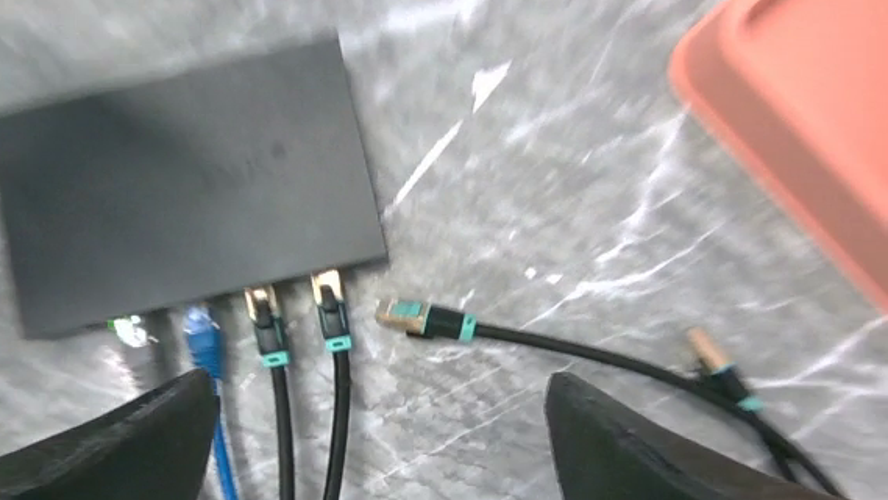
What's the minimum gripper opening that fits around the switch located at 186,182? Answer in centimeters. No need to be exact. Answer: Around 10 centimeters
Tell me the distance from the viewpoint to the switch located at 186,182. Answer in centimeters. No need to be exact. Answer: Around 26 centimeters
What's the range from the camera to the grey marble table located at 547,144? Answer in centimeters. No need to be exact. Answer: Around 28 centimeters
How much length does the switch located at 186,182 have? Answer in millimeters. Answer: Around 156 millimeters
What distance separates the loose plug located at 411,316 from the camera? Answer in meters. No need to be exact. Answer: Around 0.27 meters
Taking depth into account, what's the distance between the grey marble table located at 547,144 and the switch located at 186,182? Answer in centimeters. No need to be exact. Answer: Around 16 centimeters
